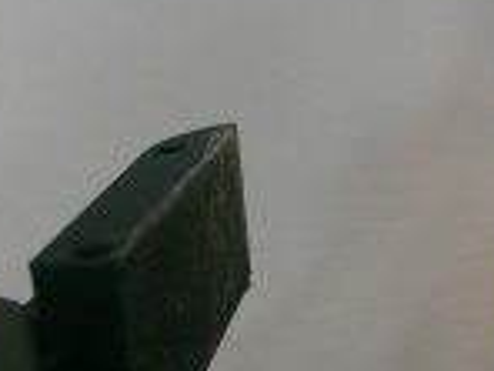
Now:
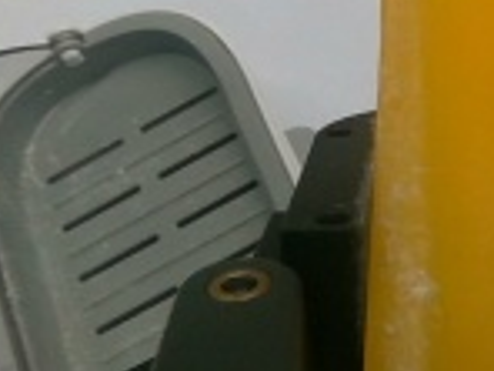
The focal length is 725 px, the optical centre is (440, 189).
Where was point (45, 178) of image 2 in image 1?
out of view
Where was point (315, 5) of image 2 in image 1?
out of view
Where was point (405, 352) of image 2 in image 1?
moved
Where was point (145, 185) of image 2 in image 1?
out of view
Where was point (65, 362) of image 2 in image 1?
out of view
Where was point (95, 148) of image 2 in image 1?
out of view
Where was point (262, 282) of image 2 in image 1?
on the gripper
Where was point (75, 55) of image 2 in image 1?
out of view
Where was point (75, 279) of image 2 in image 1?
out of view
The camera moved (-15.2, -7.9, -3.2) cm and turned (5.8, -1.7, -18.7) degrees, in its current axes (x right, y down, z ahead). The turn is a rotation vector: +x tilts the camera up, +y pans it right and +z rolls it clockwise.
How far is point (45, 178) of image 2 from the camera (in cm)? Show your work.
In image 1: out of view, so can't triangulate
Depth by eye ≈ 21.3 cm
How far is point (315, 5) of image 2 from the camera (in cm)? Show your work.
In image 1: out of view, so can't triangulate
Depth by eye ≈ 27.6 cm
